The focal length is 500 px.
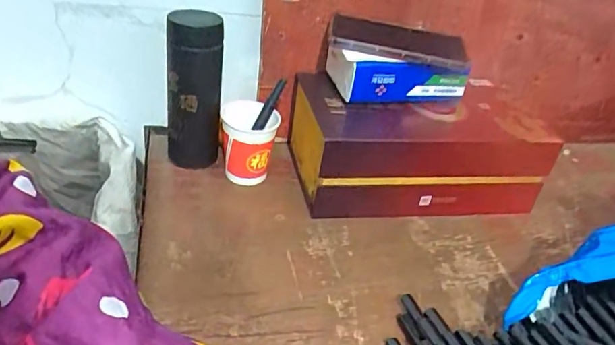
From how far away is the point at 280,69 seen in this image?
0.775 meters

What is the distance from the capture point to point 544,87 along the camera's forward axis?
777mm

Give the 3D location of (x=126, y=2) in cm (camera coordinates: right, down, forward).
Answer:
(-21.1, -19.8, 57.9)

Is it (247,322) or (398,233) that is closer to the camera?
(247,322)

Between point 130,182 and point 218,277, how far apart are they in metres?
0.176

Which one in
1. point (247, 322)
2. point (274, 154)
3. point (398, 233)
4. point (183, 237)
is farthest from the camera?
point (274, 154)

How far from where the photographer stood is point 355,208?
0.594 metres

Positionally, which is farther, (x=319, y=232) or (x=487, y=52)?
(x=487, y=52)

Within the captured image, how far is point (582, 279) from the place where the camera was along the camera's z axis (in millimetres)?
444

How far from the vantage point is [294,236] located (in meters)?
0.552

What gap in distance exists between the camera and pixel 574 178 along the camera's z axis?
2.463 ft

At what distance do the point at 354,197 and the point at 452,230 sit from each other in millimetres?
131

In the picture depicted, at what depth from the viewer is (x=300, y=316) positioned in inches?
18.28

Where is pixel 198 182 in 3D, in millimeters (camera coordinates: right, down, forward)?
(-133, 12, 610)

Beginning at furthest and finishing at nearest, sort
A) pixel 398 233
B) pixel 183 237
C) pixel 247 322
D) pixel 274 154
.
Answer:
pixel 274 154
pixel 398 233
pixel 183 237
pixel 247 322

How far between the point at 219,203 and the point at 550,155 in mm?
410

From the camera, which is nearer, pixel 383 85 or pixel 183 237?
pixel 183 237

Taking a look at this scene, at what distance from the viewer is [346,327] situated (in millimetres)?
463

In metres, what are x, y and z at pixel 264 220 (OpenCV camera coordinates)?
(-0.049, 0.055, 0.572)

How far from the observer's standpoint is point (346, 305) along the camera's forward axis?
482 millimetres

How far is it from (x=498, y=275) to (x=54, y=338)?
0.463 metres

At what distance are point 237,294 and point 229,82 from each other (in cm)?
37.0

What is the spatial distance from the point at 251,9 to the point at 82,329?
0.444 m
